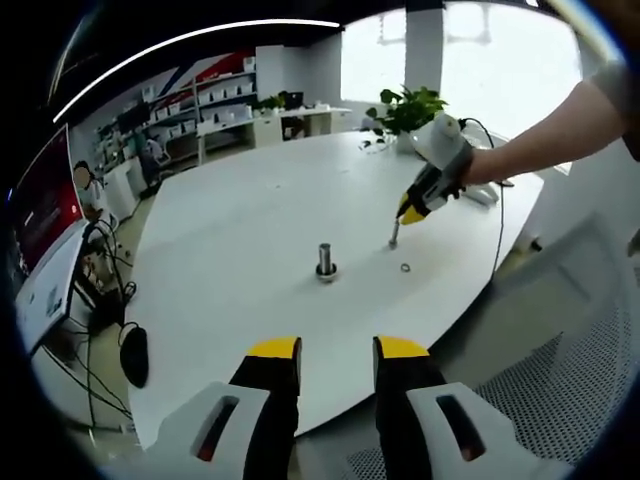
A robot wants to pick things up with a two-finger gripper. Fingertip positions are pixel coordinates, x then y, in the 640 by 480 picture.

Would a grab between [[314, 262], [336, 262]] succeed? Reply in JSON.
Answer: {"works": true}

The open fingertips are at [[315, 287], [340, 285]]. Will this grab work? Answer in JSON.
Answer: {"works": false, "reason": "misses"}

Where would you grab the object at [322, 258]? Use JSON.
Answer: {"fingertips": [[311, 261], [339, 263]]}

